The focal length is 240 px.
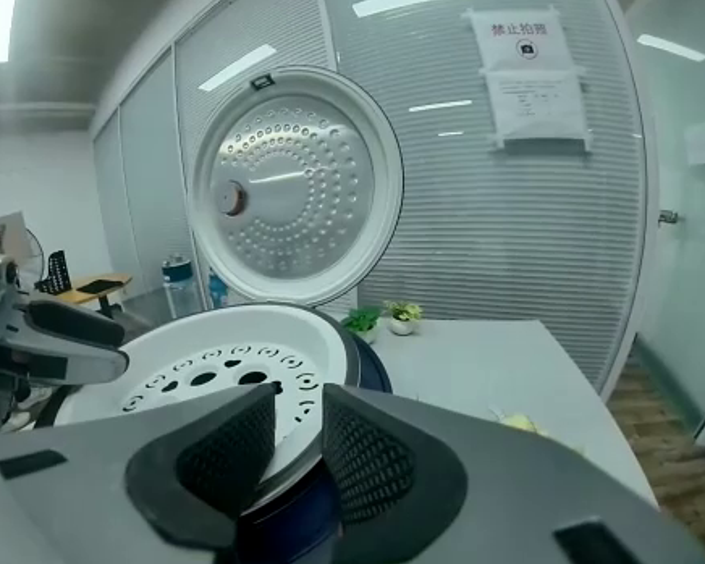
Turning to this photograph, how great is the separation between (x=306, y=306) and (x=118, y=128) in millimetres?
2833

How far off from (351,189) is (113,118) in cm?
301.9

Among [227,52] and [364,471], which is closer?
[364,471]

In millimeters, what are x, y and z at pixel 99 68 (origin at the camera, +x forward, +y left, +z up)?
(1113, 2509, 2291)

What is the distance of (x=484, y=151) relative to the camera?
2.396 feet

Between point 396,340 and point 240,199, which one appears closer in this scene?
point 240,199

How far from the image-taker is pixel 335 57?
0.747 m

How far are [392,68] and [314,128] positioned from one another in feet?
2.626

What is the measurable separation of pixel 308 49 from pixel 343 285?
3.623 ft

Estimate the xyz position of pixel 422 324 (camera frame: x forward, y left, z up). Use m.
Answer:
(0.672, -0.191, -0.113)

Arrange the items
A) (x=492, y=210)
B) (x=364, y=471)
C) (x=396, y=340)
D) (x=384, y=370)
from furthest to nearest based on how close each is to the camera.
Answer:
1. (x=492, y=210)
2. (x=396, y=340)
3. (x=384, y=370)
4. (x=364, y=471)

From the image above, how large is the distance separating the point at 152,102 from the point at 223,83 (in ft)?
2.864

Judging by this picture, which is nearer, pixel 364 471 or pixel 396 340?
pixel 364 471

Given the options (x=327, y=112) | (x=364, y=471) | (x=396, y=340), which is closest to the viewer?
(x=364, y=471)

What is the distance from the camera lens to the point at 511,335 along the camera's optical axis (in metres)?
0.583

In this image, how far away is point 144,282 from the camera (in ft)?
6.040

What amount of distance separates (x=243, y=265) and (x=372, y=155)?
0.199 metres

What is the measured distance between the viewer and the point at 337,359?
0.162 metres

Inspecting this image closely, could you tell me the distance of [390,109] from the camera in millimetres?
772

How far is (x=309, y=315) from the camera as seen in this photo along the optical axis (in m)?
0.219

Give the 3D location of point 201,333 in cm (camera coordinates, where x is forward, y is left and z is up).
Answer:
(22.9, 16.0, -5.9)

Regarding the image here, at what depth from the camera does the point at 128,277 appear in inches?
53.21

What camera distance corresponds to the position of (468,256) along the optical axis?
2.827ft
